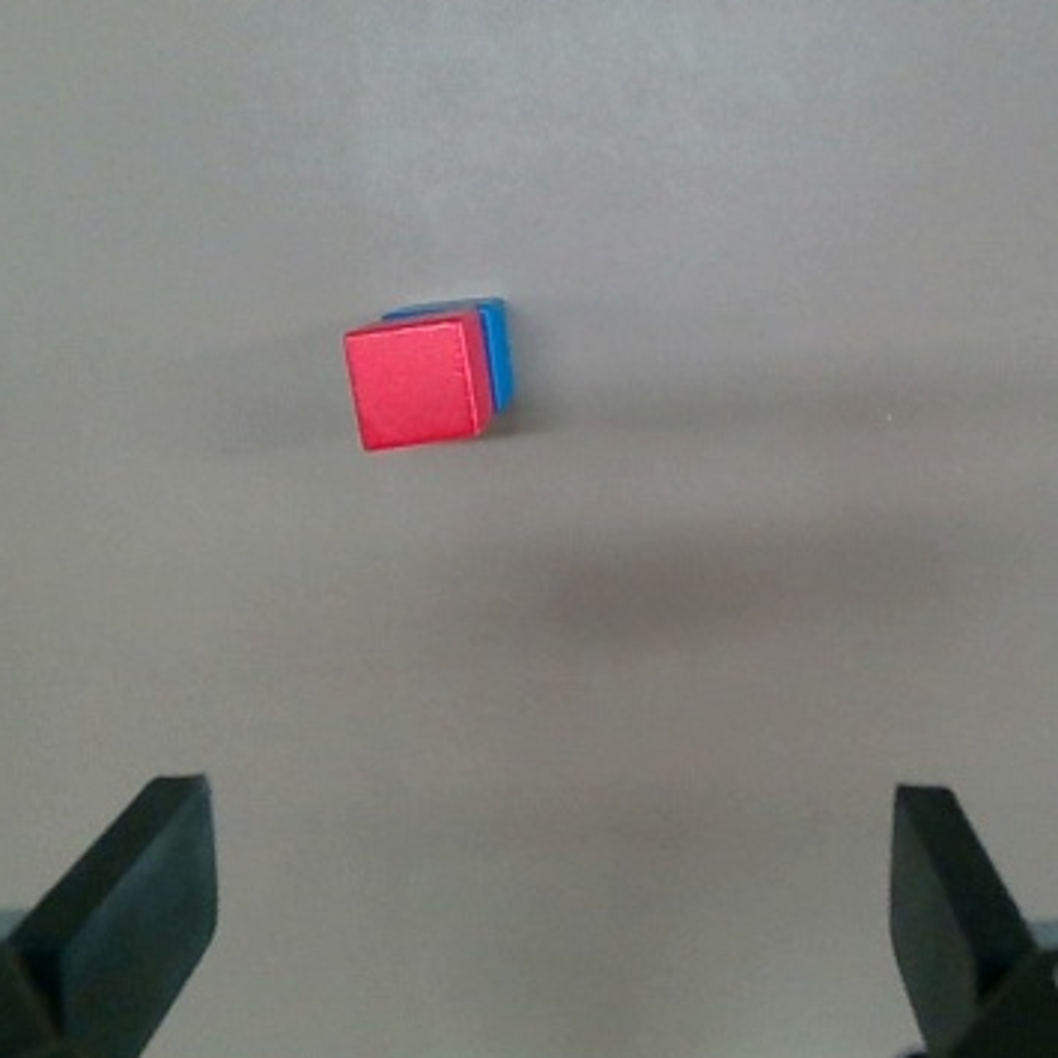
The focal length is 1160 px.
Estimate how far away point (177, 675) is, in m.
0.59
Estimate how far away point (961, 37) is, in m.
0.53
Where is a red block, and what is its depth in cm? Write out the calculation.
Pixel: (424, 391)
Opposite edges: (353, 390), (486, 371)
Size in the image = √((486 - 353)² + (390 - 371)²) = 134 px
Actual size ≈ 5.3 cm
Depth = focal length × actual size / size in the image = 1160 × 5.3 / 134 = 45.9 cm
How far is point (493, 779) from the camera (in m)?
0.59
